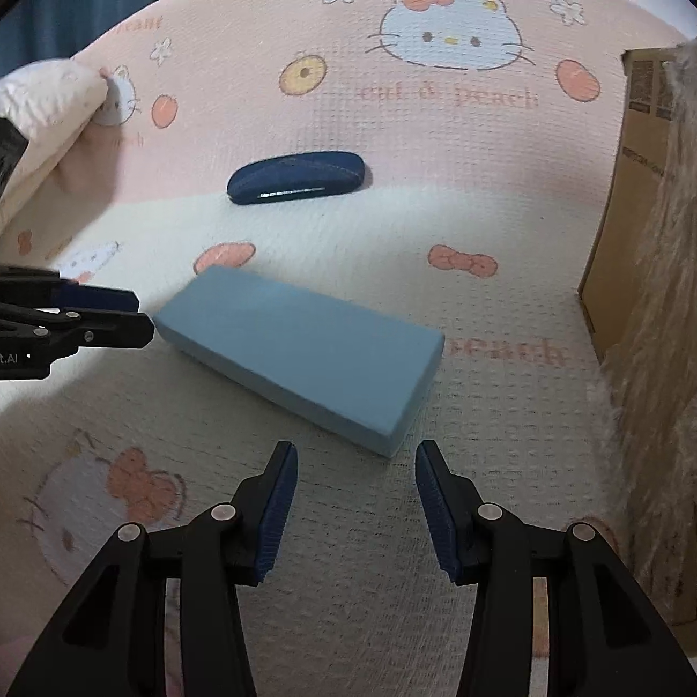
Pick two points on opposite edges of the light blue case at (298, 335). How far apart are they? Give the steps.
Real size ≈ 5.6 cm
Edge pixels: (270, 400), (318, 294)
Size in the image = √((318 − 270)² + (400 − 294)²) = 116 px
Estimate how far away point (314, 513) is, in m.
0.126
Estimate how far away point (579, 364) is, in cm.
16.2
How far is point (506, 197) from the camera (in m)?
0.309
